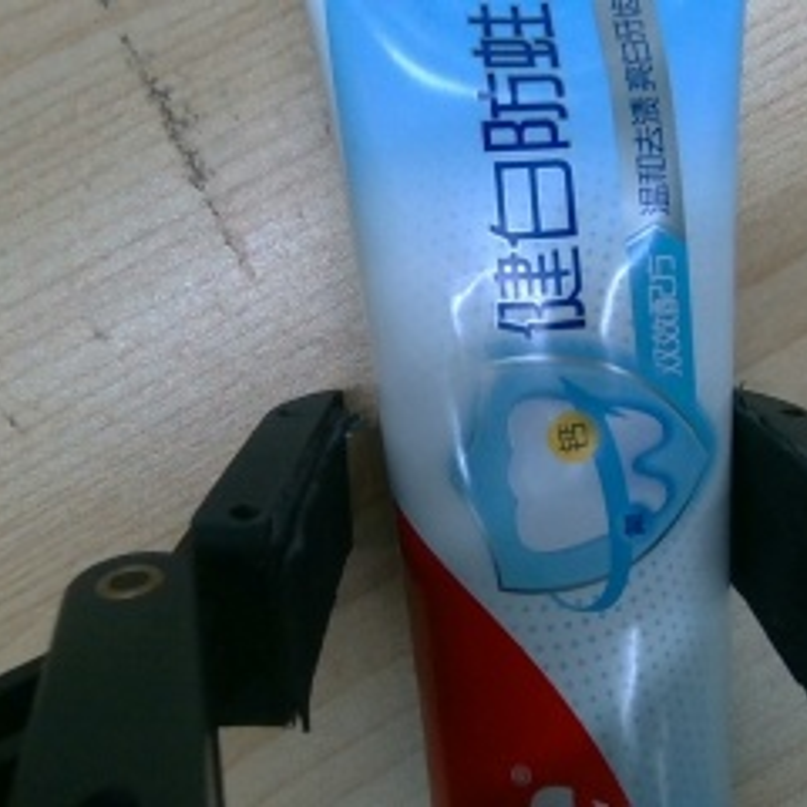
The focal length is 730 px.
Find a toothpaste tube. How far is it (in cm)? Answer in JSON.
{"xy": [536, 116], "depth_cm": 8.5}
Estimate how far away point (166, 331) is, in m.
0.106
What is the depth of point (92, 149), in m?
0.103
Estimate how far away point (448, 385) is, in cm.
8.4
